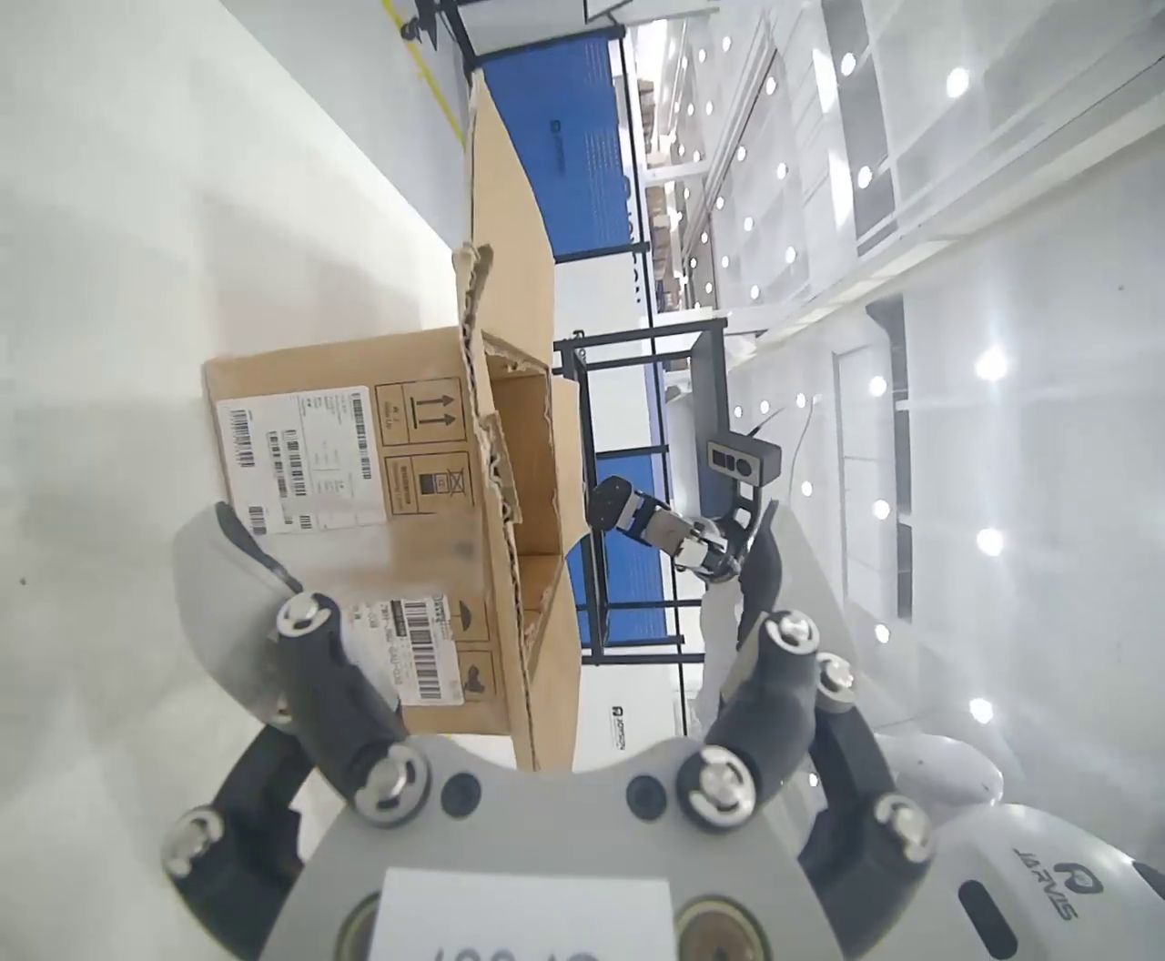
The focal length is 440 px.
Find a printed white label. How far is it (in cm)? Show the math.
Location: (301, 455)
Endpoints: (293, 393), (309, 532)
Span in the image = sqrt((309 - 293)^2 + (532 - 393)^2) = 140 px
Actual span ≈ 7.7 cm
Distance = focal length * actual span / span in the image = 440 * 7.7 / 140 = 24.2 cm
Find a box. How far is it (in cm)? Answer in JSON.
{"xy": [410, 475], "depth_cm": 23.2}
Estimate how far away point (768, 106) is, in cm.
423.1
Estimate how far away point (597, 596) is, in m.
1.154
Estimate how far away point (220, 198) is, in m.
0.255
